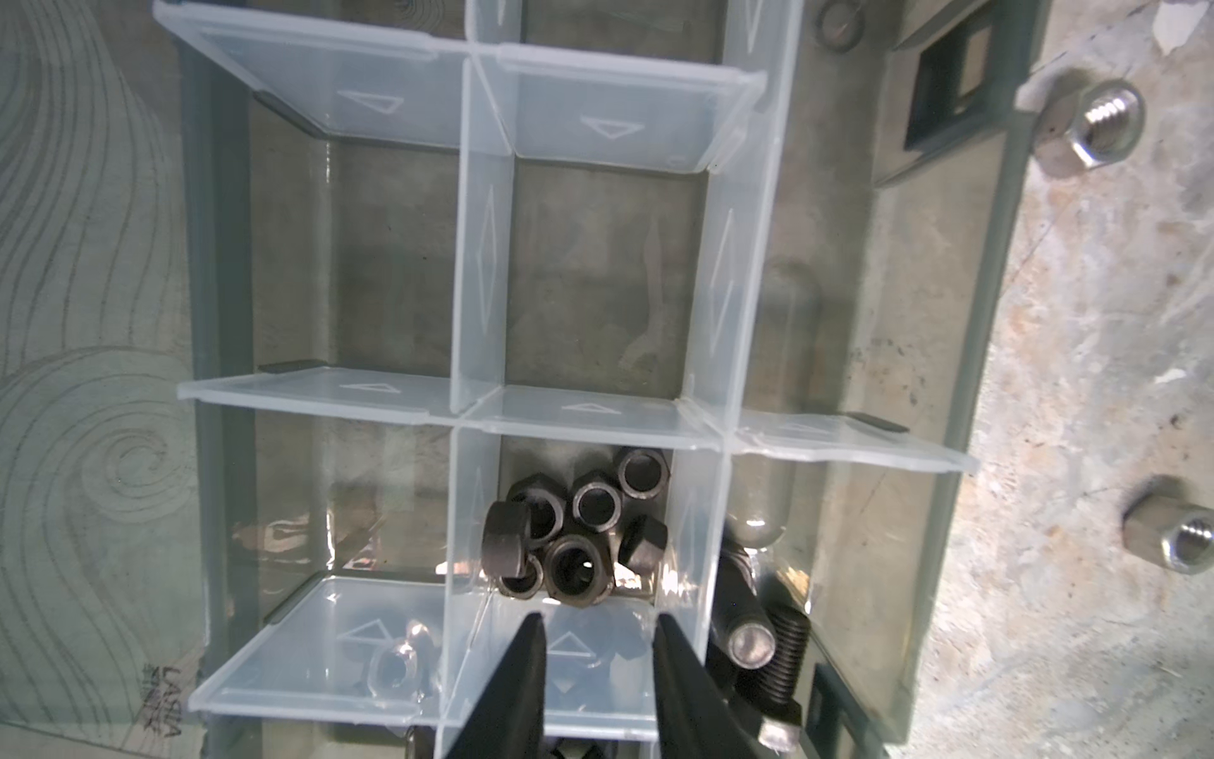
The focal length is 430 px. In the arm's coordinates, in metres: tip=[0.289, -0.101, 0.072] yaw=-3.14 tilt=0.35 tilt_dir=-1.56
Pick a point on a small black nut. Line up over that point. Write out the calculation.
Small black nut: pixel (537, 488)
Going straight down, the gripper lands at: (596, 525)
Gap right in the image: about -0.020 m
Gap up in the image: about 0.012 m
Image right, in the arm's axes = (cos(yaw), sin(yaw)) = (cos(-3.14), sin(-3.14)) = (-1.000, -0.002)
Image up, in the arm's axes = (-sin(yaw), cos(yaw)) = (0.002, -1.000)
Move = gap right * image right + gap up * image up = -0.020 * (-1.000, -0.002) + 0.012 * (0.002, -1.000) = (0.020, -0.012) m
New position = tip + move = (0.289, -0.101) + (0.020, -0.012) = (0.309, -0.113) m
Length of the move = sqrt(0.020^2 + (-0.012)^2) = 0.023 m
Lined up before moving (within 0.02 m)? 0.023 >= 0.02, so no
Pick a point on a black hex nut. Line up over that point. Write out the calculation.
Black hex nut: pixel (508, 520)
Going straight down, the gripper lands at: (596, 525)
Gap right in the image: about -0.027 m
Gap up in the image: about 0.009 m
Image right, in the arm's axes = (cos(yaw), sin(yaw)) = (cos(-3.14), sin(-3.14)) = (-1.000, -0.002)
Image up, in the arm's axes = (-sin(yaw), cos(yaw)) = (0.002, -1.000)
Move = gap right * image right + gap up * image up = -0.027 * (-1.000, -0.002) + 0.009 * (0.002, -1.000) = (0.027, -0.009) m
New position = tip + move = (0.289, -0.101) + (0.027, -0.009) = (0.316, -0.110) m
Length of the move = sqrt(0.027^2 + (-0.009)^2) = 0.028 m
Lined up before moving (within 0.02 m)? 0.028 >= 0.02, so no
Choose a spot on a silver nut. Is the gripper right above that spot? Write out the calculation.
Silver nut: pixel (1089, 128)
Going straight down, the gripper lands at: (596, 525)
Gap right in the image: about 0.159 m
Gap up in the image: about 0.123 m
Image right, in the arm's axes = (cos(yaw), sin(yaw)) = (cos(-3.14), sin(-3.14)) = (-1.000, -0.002)
Image up, in the arm's axes = (-sin(yaw), cos(yaw)) = (0.002, -1.000)
Move = gap right * image right + gap up * image up = 0.159 * (-1.000, -0.002) + 0.123 * (0.002, -1.000) = (-0.159, -0.123) m
New position = tip + move = (0.289, -0.101) + (-0.159, -0.123) = (0.130, -0.224) m
Length of the move = sqrt((-0.159)^2 + (-0.123)^2) = 0.201 m
Lined up (within 0.02 m)? 0.201 >= 0.02, so no
